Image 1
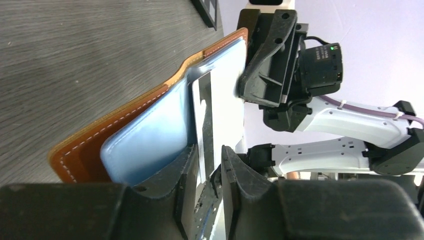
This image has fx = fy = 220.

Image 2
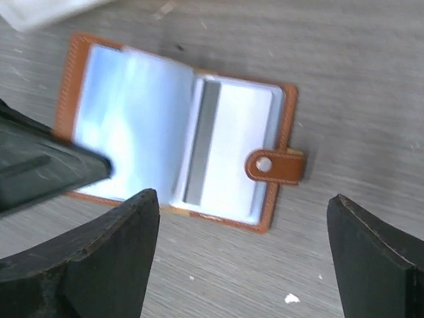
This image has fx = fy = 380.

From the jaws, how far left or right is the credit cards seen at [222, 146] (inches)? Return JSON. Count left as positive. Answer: {"left_in": 0.6}
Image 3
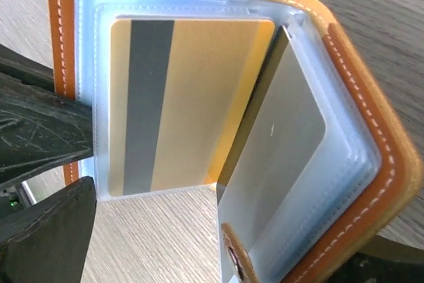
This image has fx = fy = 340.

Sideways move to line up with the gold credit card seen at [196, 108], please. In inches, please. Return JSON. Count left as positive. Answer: {"left_in": -0.3}
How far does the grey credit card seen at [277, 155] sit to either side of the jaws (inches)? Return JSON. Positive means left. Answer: {"left_in": -1.2}
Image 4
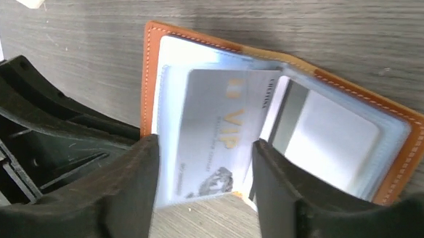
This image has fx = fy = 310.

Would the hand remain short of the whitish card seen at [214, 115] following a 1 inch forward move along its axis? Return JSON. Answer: {"answer": false}
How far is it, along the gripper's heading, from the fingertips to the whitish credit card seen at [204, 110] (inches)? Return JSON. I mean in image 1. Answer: {"answer_in": 0.4}
